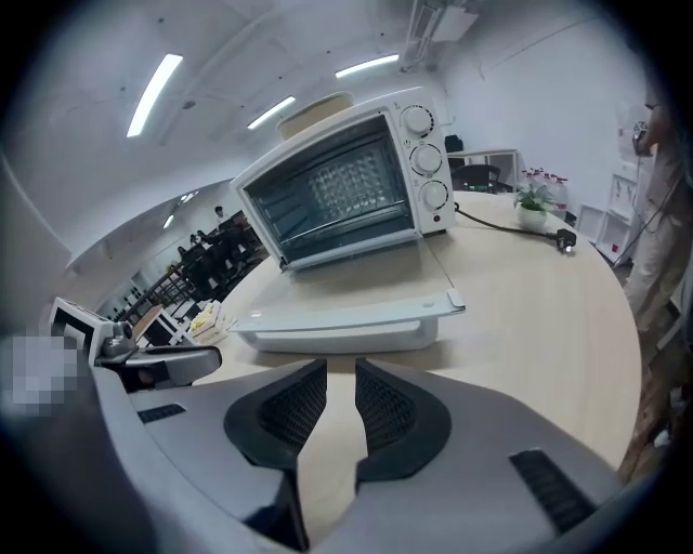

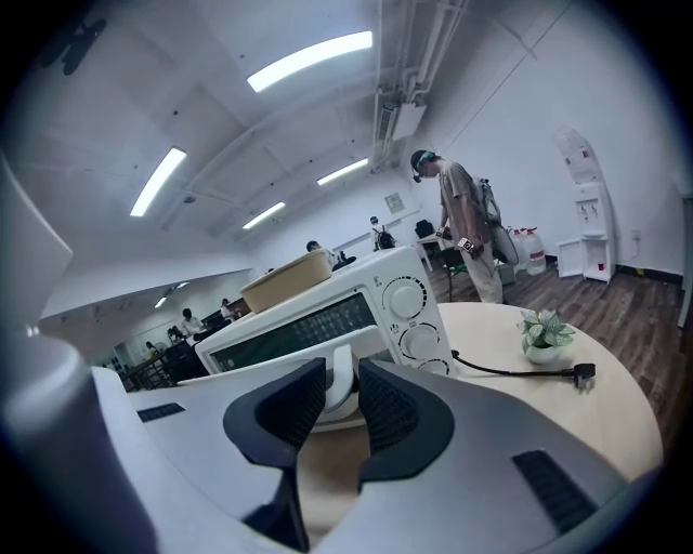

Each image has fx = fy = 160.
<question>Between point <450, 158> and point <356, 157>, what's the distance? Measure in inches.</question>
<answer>My estimate is 84.6 in.</answer>
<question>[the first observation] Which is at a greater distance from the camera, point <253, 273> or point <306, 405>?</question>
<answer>Point <253, 273> is more distant.</answer>
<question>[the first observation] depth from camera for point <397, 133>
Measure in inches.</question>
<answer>7.8 in from the camera.</answer>
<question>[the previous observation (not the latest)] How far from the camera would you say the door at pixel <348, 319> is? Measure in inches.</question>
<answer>Roughly 6.2 in from the viewpoint.</answer>
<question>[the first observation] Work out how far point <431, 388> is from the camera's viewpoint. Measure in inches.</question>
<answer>About 2.4 in from the camera.</answer>
